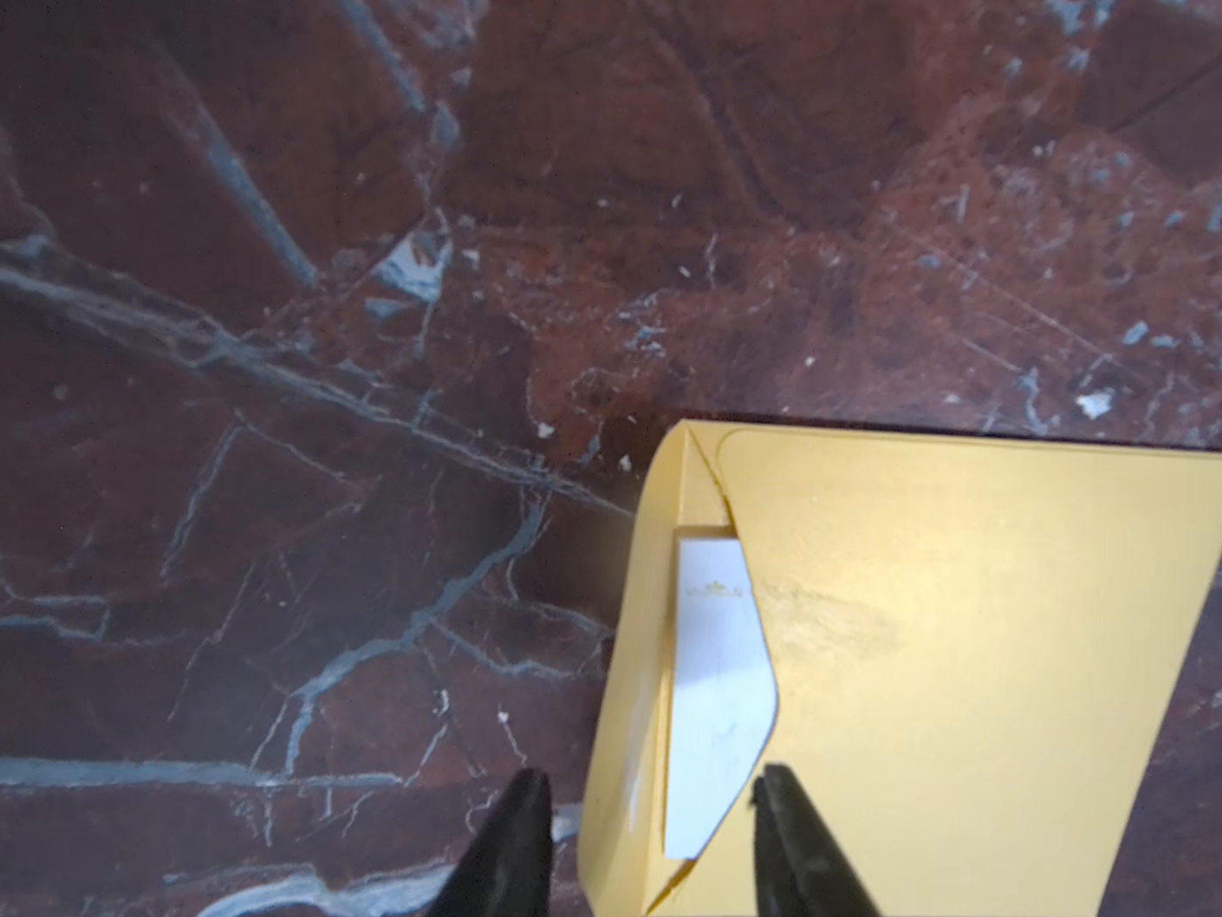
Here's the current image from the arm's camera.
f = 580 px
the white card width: 0.021m
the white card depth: 0.116m
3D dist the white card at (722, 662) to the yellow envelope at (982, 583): 0.054m
